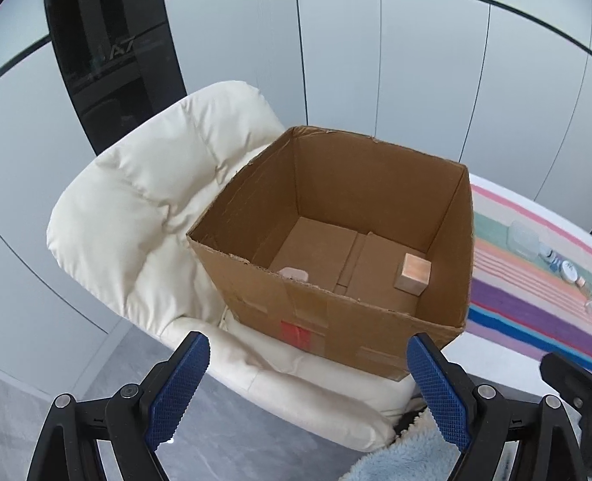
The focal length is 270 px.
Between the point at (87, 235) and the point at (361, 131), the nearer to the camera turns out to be the point at (87, 235).
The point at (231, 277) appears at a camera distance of 291 mm.
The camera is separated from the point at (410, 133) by 1200 mm.
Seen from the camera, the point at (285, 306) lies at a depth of 288 mm.
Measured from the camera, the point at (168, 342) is 325 mm away.
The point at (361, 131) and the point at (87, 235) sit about 1388 mm from each other.
